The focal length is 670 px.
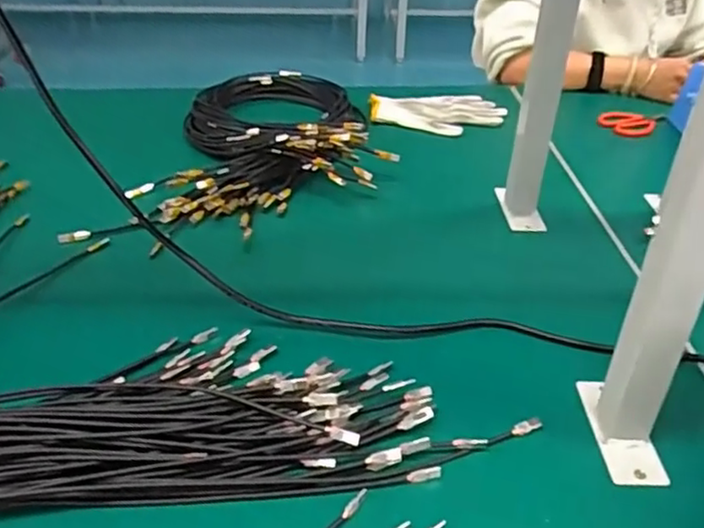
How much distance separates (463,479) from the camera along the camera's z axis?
458 millimetres

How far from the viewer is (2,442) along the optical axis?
0.453 meters

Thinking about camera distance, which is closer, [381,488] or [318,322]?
[381,488]

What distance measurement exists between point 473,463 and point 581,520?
77 mm

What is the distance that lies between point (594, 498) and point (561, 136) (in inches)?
34.25

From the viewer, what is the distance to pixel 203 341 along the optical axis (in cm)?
57.9

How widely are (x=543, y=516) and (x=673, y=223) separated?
0.204m

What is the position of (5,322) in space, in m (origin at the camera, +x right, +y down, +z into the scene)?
(-0.317, 0.054, 0.611)

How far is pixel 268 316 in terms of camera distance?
590mm

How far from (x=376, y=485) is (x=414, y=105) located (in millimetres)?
705

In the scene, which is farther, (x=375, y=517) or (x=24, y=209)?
(x=24, y=209)

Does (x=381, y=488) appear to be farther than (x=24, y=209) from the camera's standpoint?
No

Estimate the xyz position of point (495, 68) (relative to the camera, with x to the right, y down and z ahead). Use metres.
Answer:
(0.249, -0.338, 1.156)

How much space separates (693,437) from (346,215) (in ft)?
1.381

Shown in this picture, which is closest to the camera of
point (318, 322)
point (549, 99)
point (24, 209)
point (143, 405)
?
point (143, 405)

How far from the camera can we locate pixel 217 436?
471 mm

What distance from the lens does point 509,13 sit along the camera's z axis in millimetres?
1168

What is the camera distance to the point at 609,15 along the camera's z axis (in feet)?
3.987

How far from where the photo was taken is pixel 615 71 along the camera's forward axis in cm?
115.4

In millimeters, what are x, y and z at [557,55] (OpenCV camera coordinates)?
(208, -211, 674)

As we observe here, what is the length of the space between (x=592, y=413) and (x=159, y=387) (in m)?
0.338

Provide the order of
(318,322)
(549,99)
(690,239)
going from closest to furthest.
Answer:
1. (690,239)
2. (318,322)
3. (549,99)

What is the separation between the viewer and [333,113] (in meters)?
0.974
